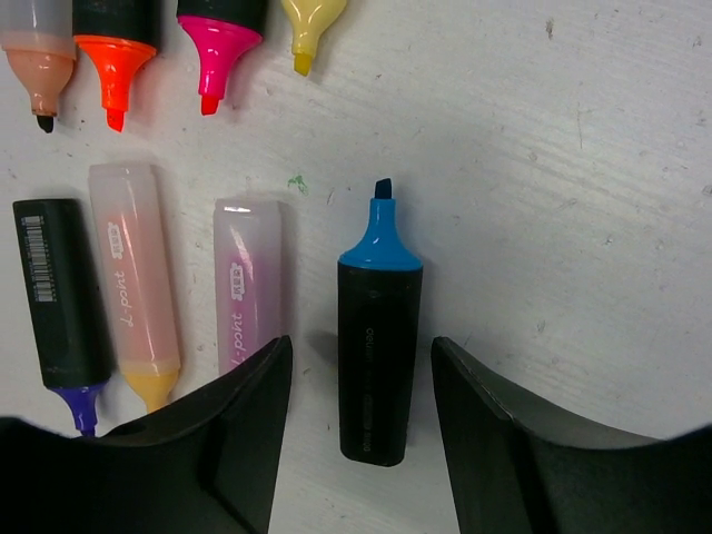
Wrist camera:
The distance separating pixel 456,429 and the black blue-tipped highlighter pen at 378,334 is roughly 4.0 centimeters.
The range from the camera to pixel 359,20 is 13.4 centimeters.
The distance from the camera to the black blue-tipped highlighter pen at 378,334 comes out to 14.0 centimeters.
